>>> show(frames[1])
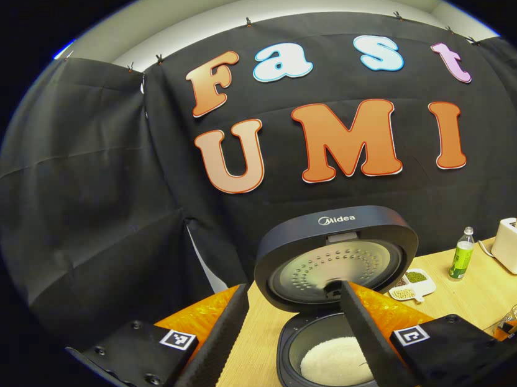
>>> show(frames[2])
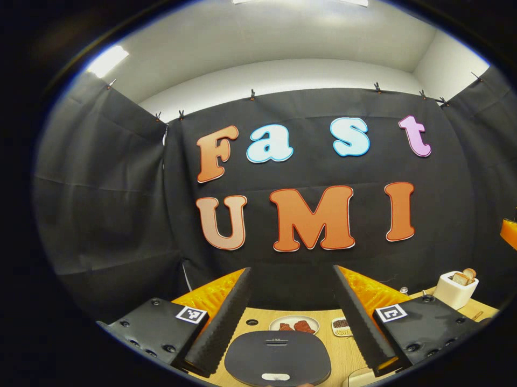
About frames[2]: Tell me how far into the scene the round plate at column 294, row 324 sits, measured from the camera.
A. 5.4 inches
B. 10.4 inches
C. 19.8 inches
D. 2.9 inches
C. 19.8 inches
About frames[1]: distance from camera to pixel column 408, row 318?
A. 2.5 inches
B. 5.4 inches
A. 2.5 inches
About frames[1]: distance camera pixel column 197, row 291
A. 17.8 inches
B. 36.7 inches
B. 36.7 inches
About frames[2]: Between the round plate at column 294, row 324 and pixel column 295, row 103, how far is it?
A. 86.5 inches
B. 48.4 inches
B. 48.4 inches
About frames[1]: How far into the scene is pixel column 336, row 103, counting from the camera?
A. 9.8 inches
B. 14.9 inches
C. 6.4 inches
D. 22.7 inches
D. 22.7 inches
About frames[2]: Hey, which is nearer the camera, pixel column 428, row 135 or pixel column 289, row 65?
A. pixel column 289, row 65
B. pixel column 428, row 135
B. pixel column 428, row 135
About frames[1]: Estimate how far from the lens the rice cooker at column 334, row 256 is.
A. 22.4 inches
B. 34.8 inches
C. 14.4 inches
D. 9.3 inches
D. 9.3 inches
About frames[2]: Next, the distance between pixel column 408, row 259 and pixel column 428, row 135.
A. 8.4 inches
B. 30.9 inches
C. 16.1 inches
B. 30.9 inches
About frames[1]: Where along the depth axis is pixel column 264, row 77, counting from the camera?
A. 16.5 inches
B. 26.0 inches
B. 26.0 inches
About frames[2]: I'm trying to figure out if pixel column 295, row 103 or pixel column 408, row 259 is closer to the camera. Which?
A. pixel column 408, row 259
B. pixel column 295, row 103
A. pixel column 408, row 259
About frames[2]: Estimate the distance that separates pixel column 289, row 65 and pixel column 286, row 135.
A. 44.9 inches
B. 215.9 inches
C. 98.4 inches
A. 44.9 inches
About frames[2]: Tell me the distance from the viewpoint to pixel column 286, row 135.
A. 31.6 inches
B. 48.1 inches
A. 31.6 inches
